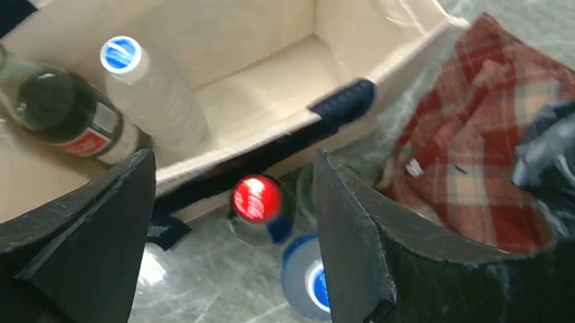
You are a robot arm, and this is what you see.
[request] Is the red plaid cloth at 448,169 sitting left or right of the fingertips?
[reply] I'm going with right.
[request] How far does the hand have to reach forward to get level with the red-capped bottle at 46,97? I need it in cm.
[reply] The red-capped bottle at 46,97: 11.9 centimetres.
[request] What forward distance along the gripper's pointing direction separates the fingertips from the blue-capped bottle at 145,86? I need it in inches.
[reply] Around 5.9 inches to go.
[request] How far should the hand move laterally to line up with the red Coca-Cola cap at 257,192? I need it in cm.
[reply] 1.1 centimetres to the right to line up with the red Coca-Cola cap at 257,192.
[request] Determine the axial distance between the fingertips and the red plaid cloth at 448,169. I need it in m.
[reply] 0.156 metres in the pointing direction.
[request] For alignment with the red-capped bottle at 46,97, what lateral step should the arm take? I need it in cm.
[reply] Best guess: 13.7 centimetres to the left.
